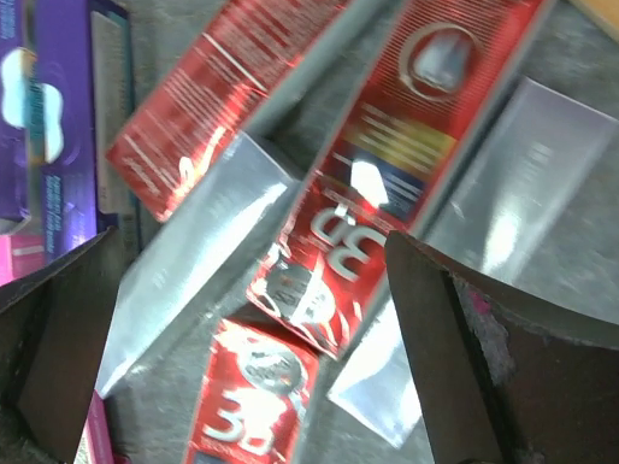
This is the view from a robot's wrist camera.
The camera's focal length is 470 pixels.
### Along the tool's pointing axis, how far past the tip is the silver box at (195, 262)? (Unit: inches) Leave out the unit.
1.8

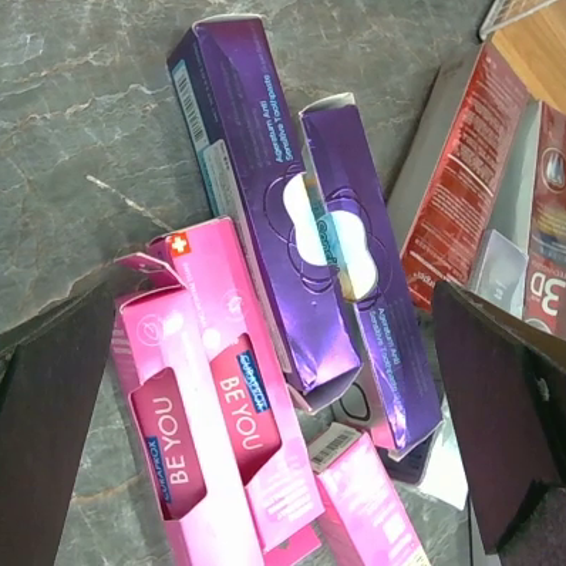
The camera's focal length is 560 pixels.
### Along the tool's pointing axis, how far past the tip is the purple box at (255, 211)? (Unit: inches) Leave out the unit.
3.7

